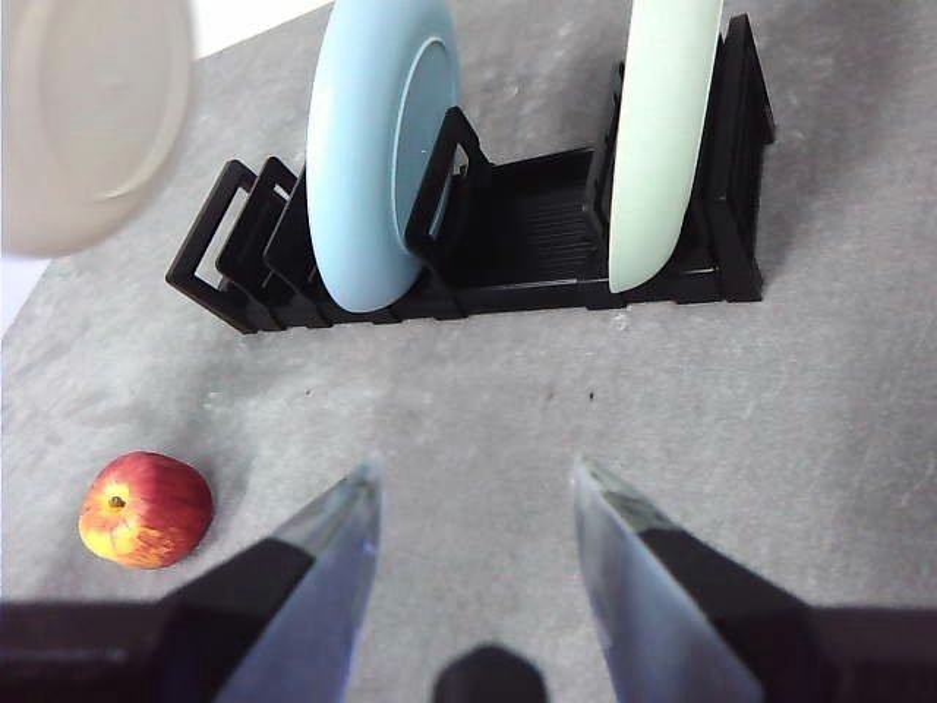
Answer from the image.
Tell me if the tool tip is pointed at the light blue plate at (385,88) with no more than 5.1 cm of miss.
Nope.
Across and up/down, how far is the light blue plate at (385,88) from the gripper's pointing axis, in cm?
Left by 4.3 cm and up by 7.4 cm.
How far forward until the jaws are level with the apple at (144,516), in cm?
Roughly 22.5 cm.
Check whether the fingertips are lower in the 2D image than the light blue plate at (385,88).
Yep.
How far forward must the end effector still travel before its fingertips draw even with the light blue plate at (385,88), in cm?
Roughly 21.1 cm.
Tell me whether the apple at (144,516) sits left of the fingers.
Yep.
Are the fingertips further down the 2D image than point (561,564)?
Nope.
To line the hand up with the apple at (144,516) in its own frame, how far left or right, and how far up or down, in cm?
Left by 20.4 cm and down by 16.8 cm.
